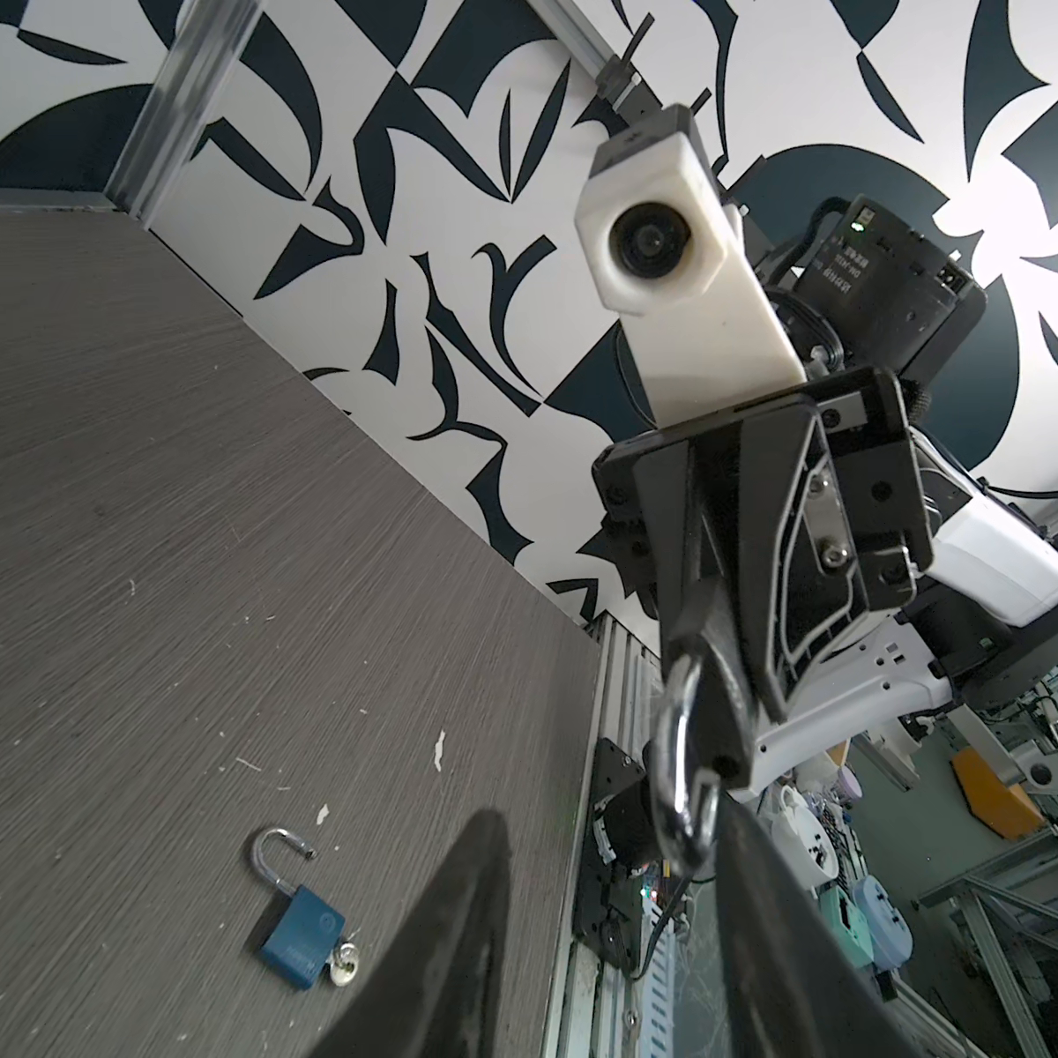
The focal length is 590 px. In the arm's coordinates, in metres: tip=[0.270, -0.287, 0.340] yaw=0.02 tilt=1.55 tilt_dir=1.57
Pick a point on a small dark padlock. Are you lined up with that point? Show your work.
Small dark padlock: pixel (300, 949)
Where the gripper would land if lowered straight down: below the image
Offset right in the image ~ 0.056 m
Offset up in the image ~ 0.125 m
Image right, in the arm's axes = (cos(yaw), sin(yaw)) = (cos(0.02), sin(0.02)) = (1.000, 0.020)
Image up, in the arm's axes = (-sin(yaw), cos(yaw)) = (-0.020, 1.000)
Move = offset right * image right + offset up * image up = 0.056 * (1.000, 0.020) + 0.125 * (-0.020, 1.000) = (0.053, 0.126) m
Goal = tip + move = (0.270, -0.287) + (0.053, 0.126) = (0.323, -0.161) m
Length of the move = sqrt(0.053**2 + 0.126**2) = 0.137 m
Lined up (within 0.02 m)? 0.137 >= 0.02, so no
